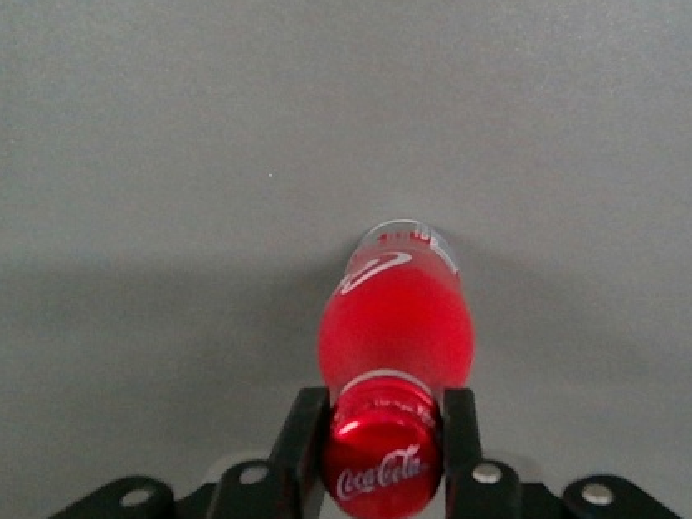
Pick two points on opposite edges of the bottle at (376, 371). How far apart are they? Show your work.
Physical span ≈ 4.1 cm
Edge pixels: (321, 371), (468, 371)
Span in the image = 468 − 321 = 147 px
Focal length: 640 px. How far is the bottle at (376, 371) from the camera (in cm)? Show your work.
Distance = focal length × physical span / span in the image = 640 × 4.1 / 147 = 17.9 cm
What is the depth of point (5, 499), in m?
0.33
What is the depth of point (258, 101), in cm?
30.5
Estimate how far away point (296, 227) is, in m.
0.31
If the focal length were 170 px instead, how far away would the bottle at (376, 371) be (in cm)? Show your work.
Distance = focal length × physical span / span in the image = 170 × 4.1 / 147 = 4.7 cm
